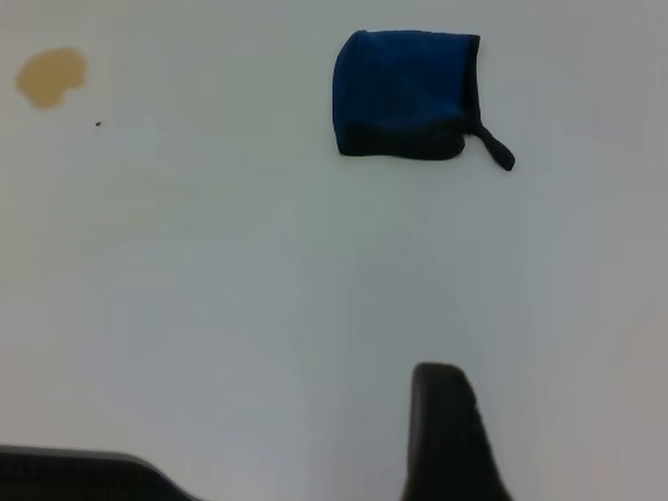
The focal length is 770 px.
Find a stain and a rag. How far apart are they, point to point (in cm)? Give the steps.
Stain: pixel (52, 79), depth ~ 62.3 cm
Rag: pixel (402, 94), depth ~ 60.8 cm
Gap across the image ~ 27.8 cm
Depth gap = 62.3 - 60.8 = 1.5 cm
Total distance = sqrt(gap across the image**2 + depth gap**2) = sqrt(27.8**2 + 1.5**2) = 27.8 cm
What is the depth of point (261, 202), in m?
0.56
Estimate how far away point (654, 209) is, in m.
0.56
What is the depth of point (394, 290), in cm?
52.8
